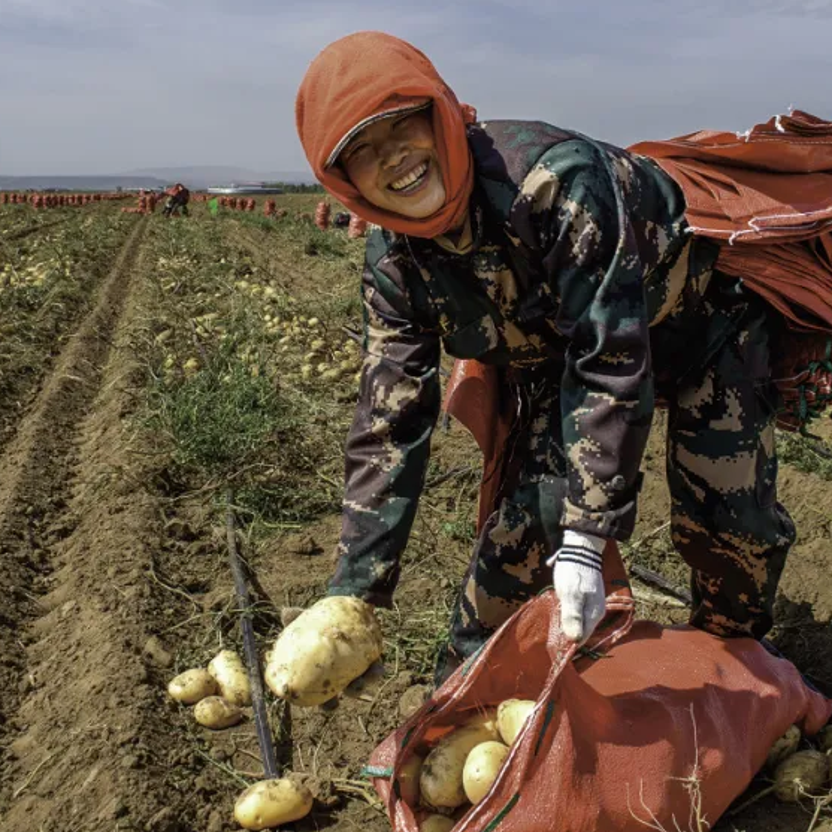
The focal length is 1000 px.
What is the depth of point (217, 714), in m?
2.45
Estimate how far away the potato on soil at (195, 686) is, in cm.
252.3
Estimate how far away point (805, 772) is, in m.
2.08
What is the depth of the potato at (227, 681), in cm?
254.3
